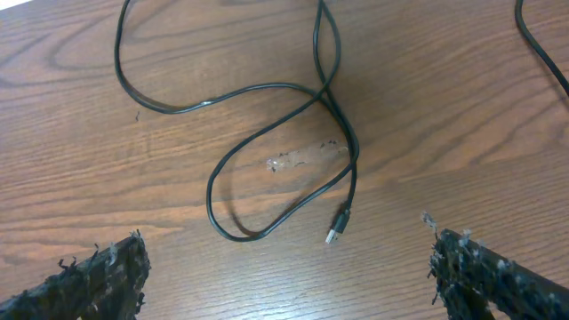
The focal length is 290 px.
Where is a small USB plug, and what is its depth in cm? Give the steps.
Location: (342, 218)
Endpoints: (329, 243), (346, 209)
Size in pixels = sqrt((346 - 329)^2 + (243 - 209)^2) = 38 px
Actual size ≈ 3.5 cm
Distance from the camera = focal length * actual size / size in pixels = 290 * 3.5 / 38 = 26.7 cm
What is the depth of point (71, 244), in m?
0.31
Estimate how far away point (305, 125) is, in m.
0.30
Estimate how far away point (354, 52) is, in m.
0.31
